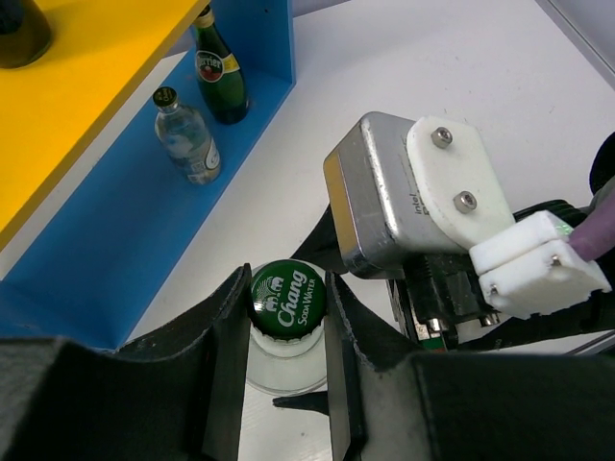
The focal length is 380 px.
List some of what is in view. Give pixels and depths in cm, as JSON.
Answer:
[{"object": "green crown cap", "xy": [286, 299], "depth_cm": 10.9}]

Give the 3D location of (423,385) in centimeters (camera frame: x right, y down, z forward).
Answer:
(1.1, 1.4, 3.4)

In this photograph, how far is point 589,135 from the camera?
609 millimetres

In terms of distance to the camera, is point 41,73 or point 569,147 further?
point 569,147

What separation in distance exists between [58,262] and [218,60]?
1.193ft

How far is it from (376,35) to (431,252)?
647 millimetres

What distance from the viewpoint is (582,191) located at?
574 mm

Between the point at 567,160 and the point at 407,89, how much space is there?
0.280 meters

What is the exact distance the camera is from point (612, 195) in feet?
0.414

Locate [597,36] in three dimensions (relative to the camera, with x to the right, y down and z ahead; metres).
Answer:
(0.550, -0.371, 0.704)

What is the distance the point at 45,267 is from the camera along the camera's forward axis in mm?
532

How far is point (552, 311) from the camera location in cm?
15.3

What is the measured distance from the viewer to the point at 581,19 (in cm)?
71.9

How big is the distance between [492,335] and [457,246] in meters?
0.044

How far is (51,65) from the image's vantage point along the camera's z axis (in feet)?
1.029

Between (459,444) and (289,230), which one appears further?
(289,230)

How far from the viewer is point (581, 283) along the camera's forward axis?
0.463ft

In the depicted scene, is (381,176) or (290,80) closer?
(381,176)
